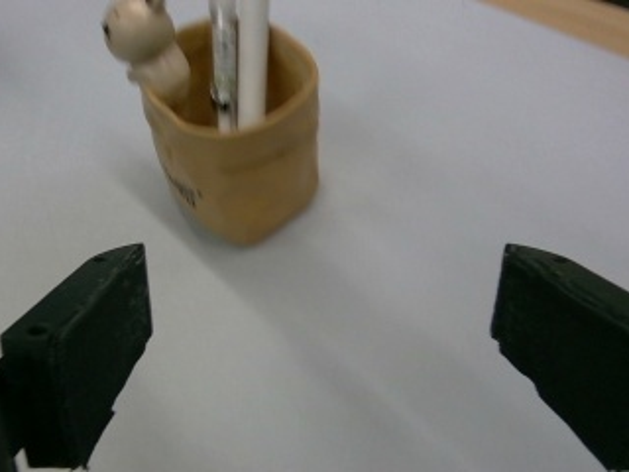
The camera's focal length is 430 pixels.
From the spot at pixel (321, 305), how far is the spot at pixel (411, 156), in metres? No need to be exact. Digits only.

0.11

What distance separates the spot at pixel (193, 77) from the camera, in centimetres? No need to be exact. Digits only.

19

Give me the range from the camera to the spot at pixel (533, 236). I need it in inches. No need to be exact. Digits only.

9

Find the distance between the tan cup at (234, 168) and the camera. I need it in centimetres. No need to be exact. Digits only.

16

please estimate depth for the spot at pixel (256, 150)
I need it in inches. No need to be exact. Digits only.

6

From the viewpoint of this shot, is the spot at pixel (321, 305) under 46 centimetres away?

yes

